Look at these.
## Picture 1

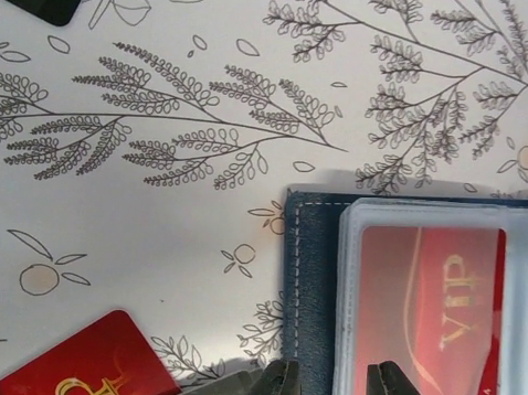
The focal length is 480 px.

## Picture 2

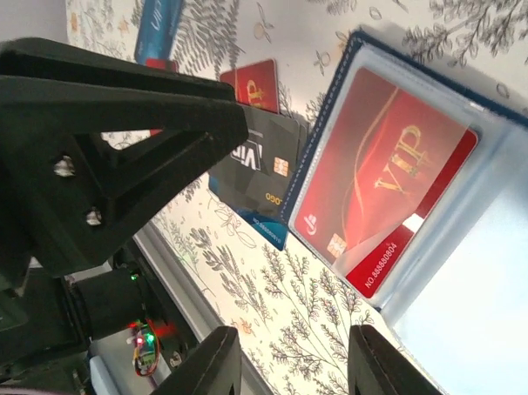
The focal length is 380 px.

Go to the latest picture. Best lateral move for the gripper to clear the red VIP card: left.
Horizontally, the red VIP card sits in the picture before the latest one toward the right.
